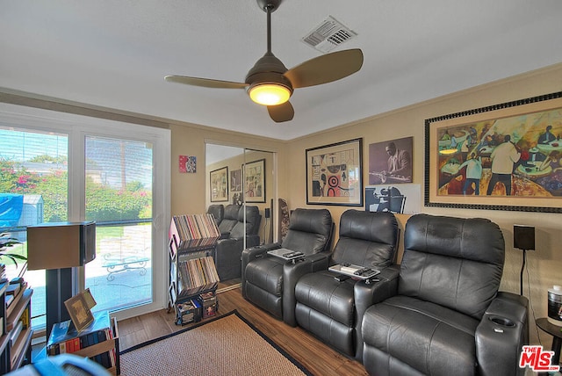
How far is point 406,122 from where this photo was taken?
268 centimetres

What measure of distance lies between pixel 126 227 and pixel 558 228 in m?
3.97

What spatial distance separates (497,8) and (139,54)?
263 centimetres

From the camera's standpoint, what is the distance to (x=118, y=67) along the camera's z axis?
223cm

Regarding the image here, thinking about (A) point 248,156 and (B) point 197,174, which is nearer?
(B) point 197,174

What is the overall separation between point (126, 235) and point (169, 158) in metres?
1.00

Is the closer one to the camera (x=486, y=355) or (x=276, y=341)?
(x=486, y=355)

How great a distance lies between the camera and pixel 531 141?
1.93 metres

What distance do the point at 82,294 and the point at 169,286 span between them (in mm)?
1029

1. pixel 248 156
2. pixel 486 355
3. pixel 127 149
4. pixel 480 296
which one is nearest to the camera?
pixel 486 355

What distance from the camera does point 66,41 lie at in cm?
186

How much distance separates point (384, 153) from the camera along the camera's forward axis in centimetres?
286

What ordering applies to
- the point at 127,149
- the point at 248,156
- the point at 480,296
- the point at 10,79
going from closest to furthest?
the point at 480,296 → the point at 10,79 → the point at 127,149 → the point at 248,156

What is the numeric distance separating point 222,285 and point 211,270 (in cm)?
78

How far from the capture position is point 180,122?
10.1 feet

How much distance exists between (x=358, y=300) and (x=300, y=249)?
4.30 feet

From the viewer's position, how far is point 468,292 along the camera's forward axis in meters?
1.84

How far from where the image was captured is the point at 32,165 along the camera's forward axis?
2312 millimetres

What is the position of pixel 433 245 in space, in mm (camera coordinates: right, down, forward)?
(1315, 497, 2107)

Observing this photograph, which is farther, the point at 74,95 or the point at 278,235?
the point at 278,235

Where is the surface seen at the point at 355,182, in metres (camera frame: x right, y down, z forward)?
(0.96, -0.07, 3.17)

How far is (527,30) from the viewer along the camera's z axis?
177 cm

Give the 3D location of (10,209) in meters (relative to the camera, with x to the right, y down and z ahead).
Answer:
(-2.42, 0.19, 2.18)
